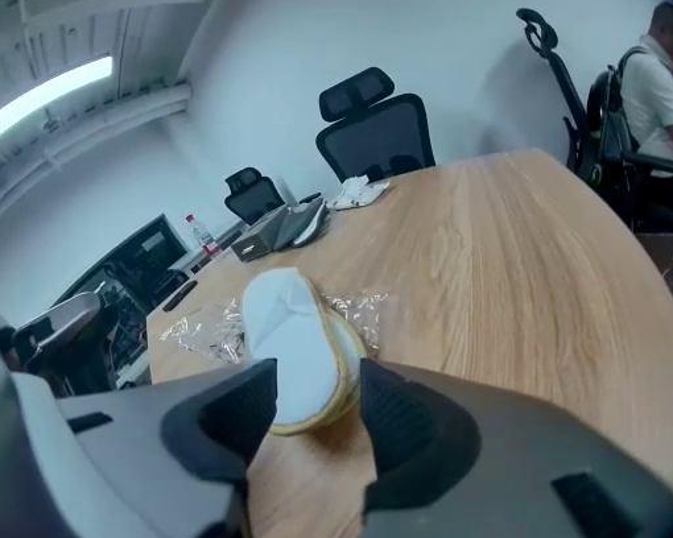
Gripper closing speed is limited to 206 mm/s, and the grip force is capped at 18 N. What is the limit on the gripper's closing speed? 206 mm/s
Find how much deeper the spot at (224, 299) is than the slipper @ (297, 346) in this image. (Unit: centimeters) No need to be exact. 24
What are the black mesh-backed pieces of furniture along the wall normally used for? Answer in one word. Sitting
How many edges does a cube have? 12 edges
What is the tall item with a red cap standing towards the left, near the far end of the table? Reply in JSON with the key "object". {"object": "bottle"}
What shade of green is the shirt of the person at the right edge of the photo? It isn't green; it's white.
The bag @ (198, 321) is how far from the camera, in centimeters? No need to be exact. 38
